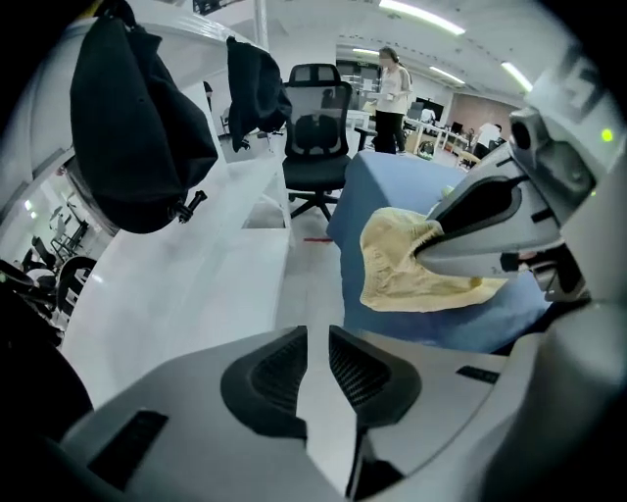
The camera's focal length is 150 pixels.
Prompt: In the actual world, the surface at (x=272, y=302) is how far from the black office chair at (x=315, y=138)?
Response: About 115.1 cm.

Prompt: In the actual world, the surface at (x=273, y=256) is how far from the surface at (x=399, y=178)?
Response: About 65.5 cm.

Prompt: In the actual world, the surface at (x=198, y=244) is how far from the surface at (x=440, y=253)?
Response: About 35.3 cm.

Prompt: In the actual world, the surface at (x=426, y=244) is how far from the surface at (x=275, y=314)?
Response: About 64.7 cm.

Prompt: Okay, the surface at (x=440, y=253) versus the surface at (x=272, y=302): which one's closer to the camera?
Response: The surface at (x=440, y=253).

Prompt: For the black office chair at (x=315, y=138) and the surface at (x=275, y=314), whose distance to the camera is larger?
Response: The black office chair at (x=315, y=138).

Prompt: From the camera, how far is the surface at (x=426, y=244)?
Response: About 10.1 cm.

